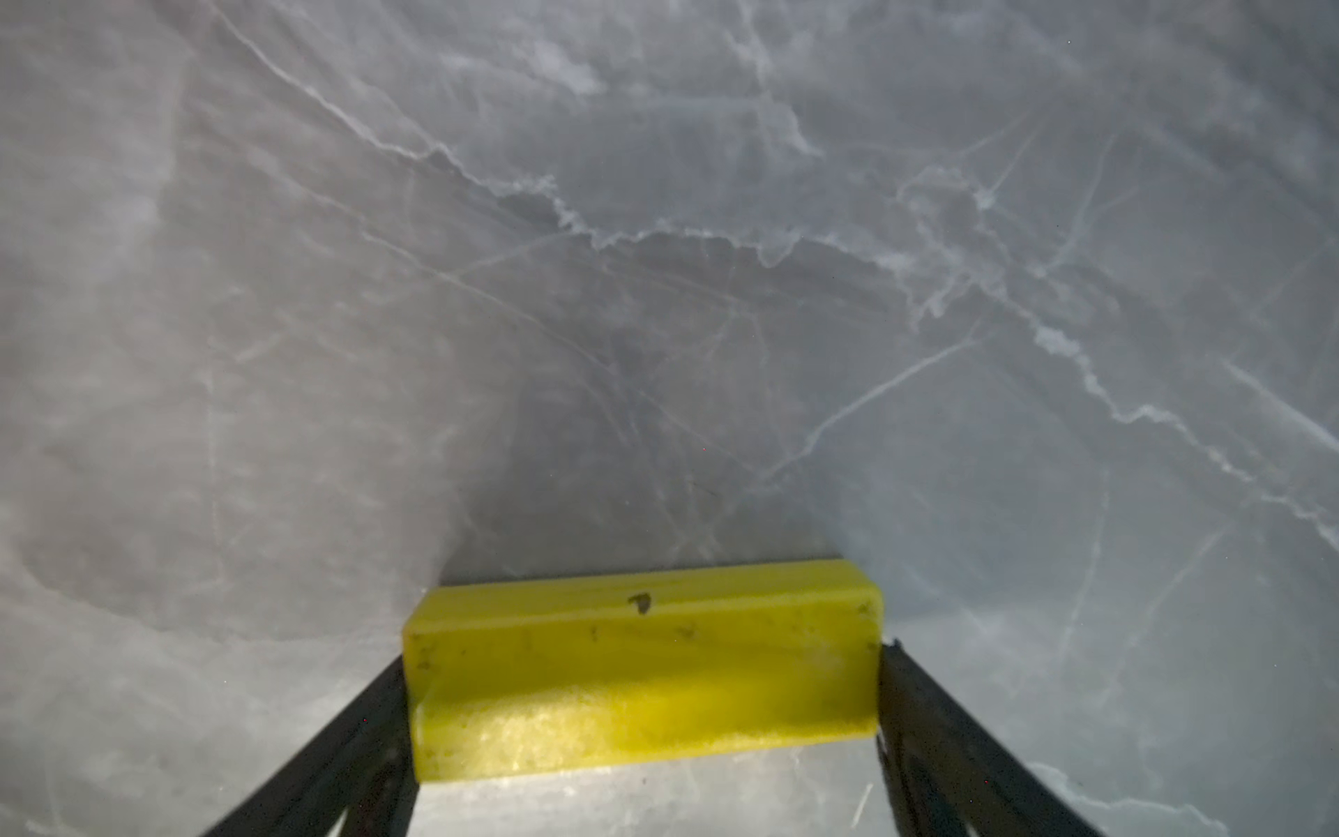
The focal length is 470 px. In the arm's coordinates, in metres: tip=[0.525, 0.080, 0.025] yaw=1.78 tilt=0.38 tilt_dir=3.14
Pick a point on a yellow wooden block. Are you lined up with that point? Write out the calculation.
Yellow wooden block: at (644, 667)
Where the gripper would land: (658, 677)
Offset right in the image ≈ -0.003 m
Offset up in the image ≈ 0.008 m
Image right, in the arm's axes = (cos(yaw), sin(yaw)) = (cos(1.78), sin(1.78)) = (-0.208, 0.978)
Image up, in the arm's axes = (-sin(yaw), cos(yaw)) = (-0.978, -0.208)
Move = offset right · image right + offset up · image up = -0.003 · (-0.208, 0.978) + 0.008 · (-0.978, -0.208) = (-0.007, -0.005) m
Target = tip + move = (0.525, 0.080) + (-0.007, -0.005) = (0.518, 0.075) m
Length of the move = √((-0.007)² + (-0.005)²) = 0.009 m
Lined up (within 0.02 m)? 0.009 < 0.02, so yes
